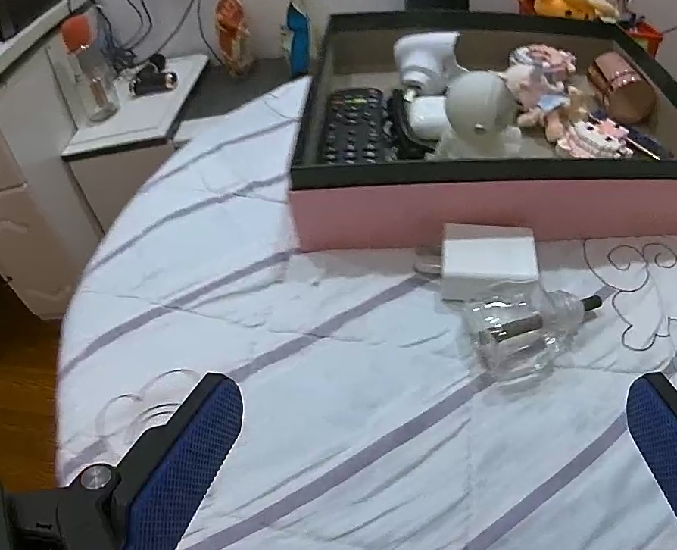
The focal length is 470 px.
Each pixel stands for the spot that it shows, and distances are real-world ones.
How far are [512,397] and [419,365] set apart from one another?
1.81 inches

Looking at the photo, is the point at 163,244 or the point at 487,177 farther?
the point at 163,244

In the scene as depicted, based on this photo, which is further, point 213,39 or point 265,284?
point 213,39

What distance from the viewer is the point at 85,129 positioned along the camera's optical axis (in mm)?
973

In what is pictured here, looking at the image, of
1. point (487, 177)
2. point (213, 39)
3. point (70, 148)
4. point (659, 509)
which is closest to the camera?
point (659, 509)

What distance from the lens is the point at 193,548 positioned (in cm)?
17.1

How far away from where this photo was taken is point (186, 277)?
26.7cm

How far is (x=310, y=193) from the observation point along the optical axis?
9.46 inches

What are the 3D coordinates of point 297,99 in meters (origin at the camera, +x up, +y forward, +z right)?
(0.150, 0.386, -0.040)

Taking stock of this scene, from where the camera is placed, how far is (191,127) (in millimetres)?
965

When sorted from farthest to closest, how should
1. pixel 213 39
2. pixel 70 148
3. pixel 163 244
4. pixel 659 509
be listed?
pixel 213 39 → pixel 70 148 → pixel 163 244 → pixel 659 509

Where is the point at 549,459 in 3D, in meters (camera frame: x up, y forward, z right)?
(-0.082, 0.176, 0.087)

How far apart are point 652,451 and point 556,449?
10.7cm

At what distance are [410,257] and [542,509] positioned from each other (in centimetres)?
15.1

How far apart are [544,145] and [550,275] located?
0.12 meters

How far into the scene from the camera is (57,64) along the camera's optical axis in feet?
2.83

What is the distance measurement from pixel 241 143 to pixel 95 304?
6.51 inches

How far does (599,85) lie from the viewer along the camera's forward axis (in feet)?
1.05

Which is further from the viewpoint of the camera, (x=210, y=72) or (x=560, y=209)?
(x=210, y=72)

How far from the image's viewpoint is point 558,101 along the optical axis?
29.2 centimetres

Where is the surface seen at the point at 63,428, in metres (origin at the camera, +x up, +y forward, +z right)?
(-0.084, 0.213, -0.154)

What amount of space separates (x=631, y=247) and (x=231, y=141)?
29.9 cm

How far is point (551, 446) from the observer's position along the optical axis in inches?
7.07
